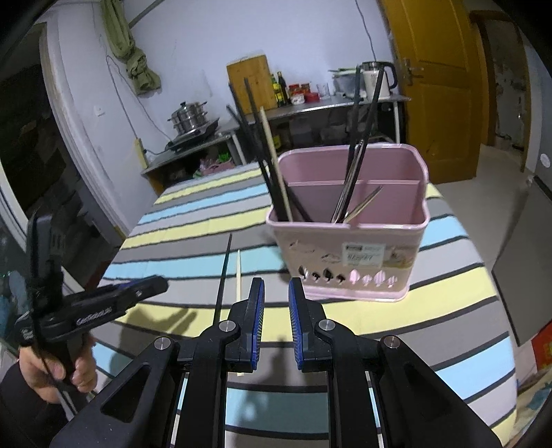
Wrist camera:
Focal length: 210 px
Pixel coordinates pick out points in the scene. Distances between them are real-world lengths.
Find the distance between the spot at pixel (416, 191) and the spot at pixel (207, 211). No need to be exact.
about 17 inches
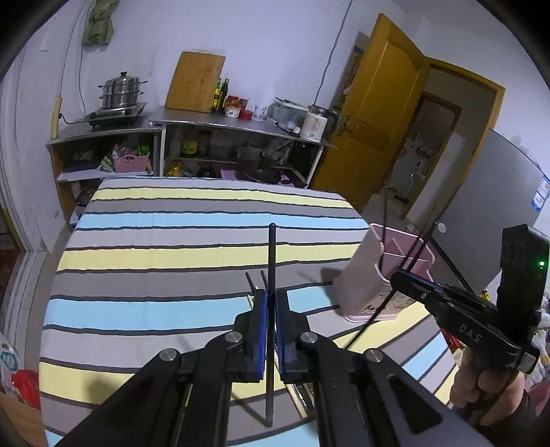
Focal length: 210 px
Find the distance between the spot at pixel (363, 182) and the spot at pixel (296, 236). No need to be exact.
about 67 inches
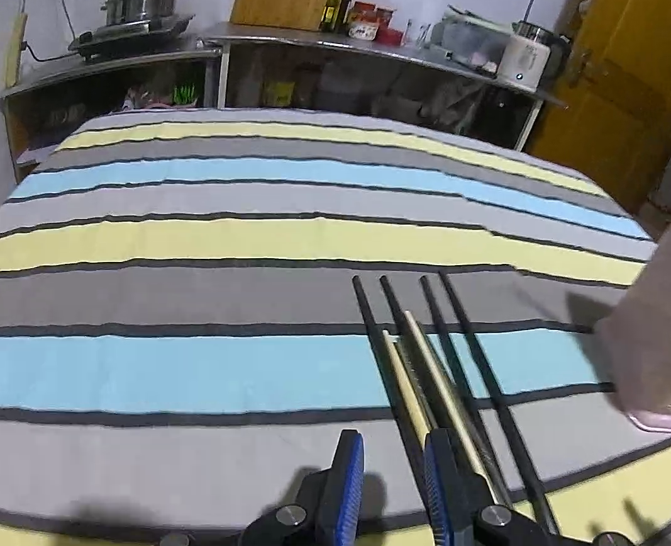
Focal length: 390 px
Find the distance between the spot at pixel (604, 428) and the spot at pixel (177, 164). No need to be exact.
about 15 inches
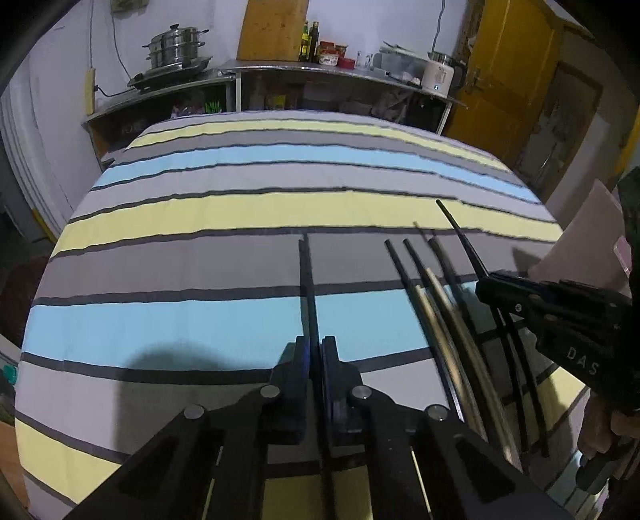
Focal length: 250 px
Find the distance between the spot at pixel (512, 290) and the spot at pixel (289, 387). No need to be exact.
about 6 inches
